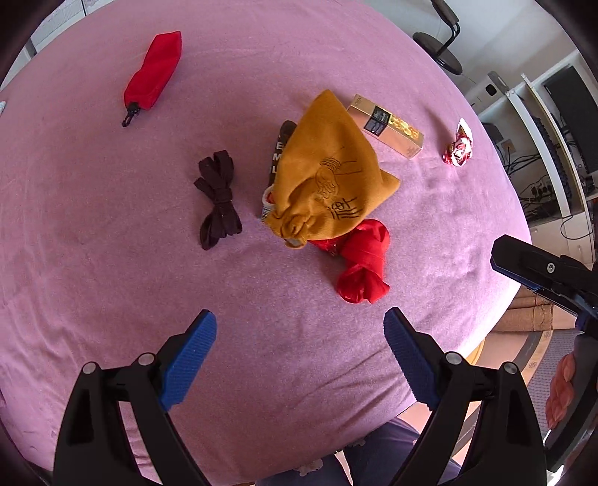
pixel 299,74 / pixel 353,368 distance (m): 0.452
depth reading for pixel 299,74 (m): 0.307
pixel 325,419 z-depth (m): 0.227
